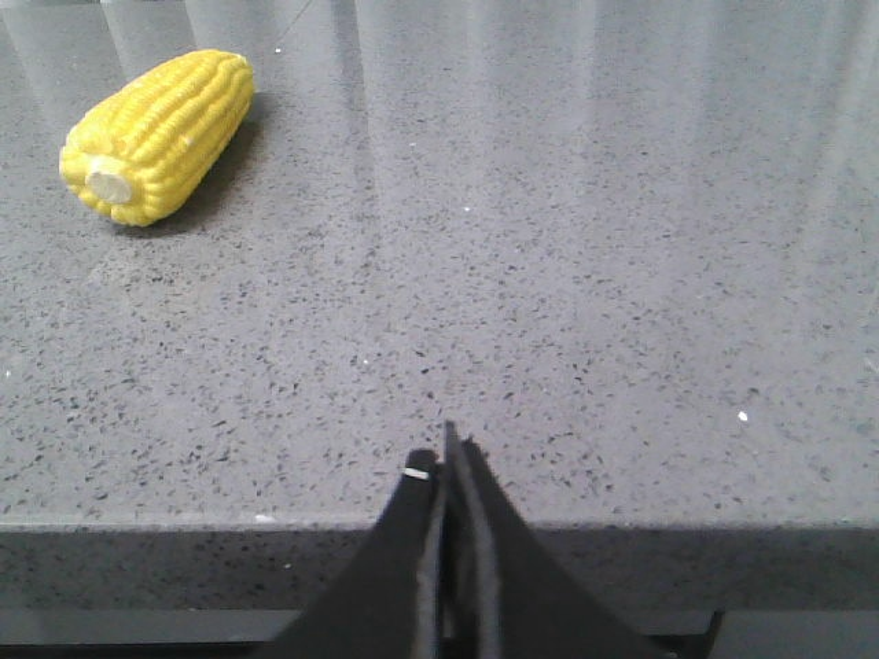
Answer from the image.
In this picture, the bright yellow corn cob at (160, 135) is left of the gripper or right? Looks like left.
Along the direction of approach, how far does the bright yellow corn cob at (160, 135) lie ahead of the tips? Approx. 184 mm.
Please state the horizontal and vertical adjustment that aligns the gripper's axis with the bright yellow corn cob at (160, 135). Go 116 mm left and 42 mm up.
